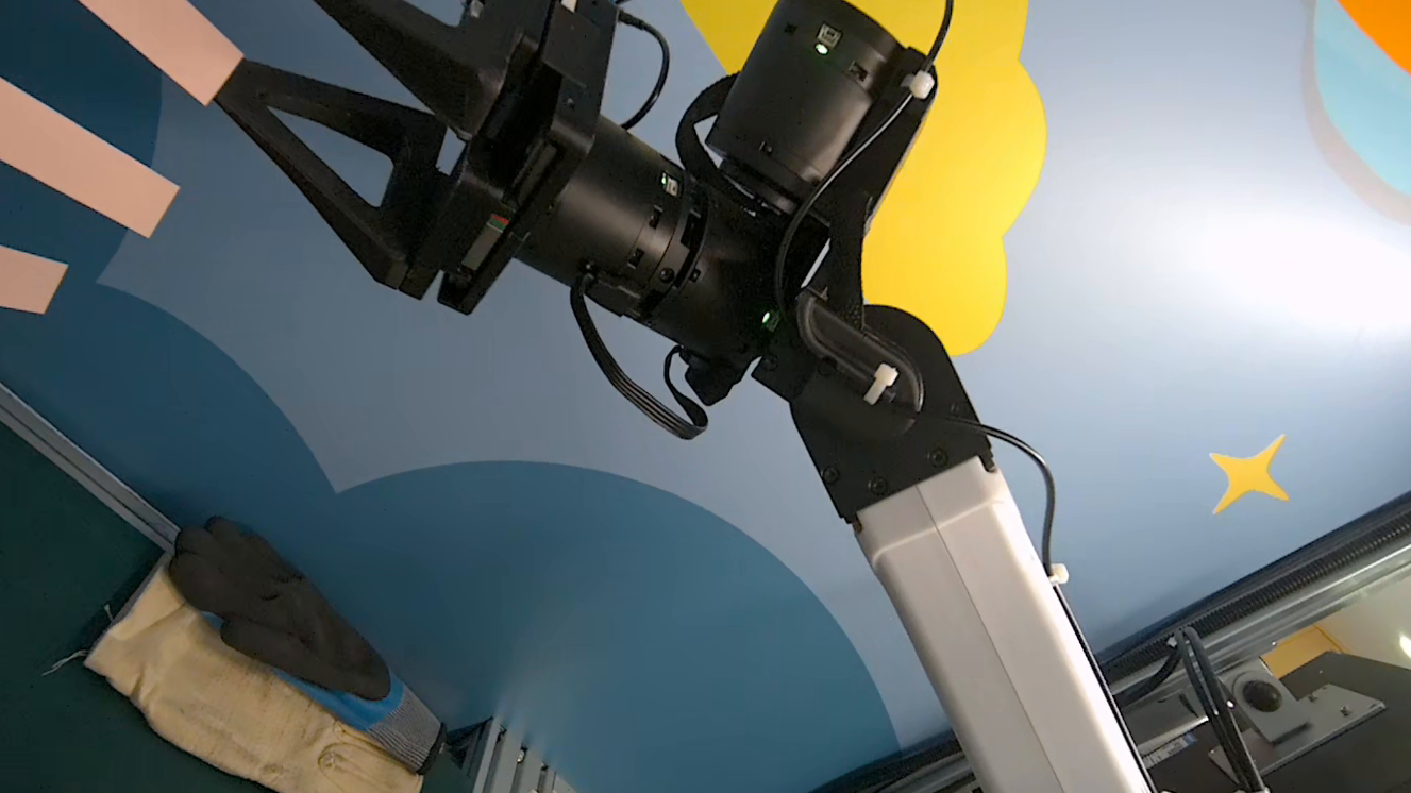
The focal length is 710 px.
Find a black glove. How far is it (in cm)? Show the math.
Position in the image: (227, 569)
Edge pixels: (180, 531), (362, 699)
Size in pixels = sqrt((362 - 180)^2 + (699 - 531)^2) = 248 px
Actual size ≈ 17.3 cm
Depth = focal length * actual size / size in pixels = 710 * 17.3 / 248 = 49.5 cm
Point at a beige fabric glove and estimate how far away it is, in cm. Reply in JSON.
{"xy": [227, 711], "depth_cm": 48.0}
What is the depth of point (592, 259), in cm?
24.2
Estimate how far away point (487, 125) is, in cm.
20.4
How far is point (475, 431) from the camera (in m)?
0.547
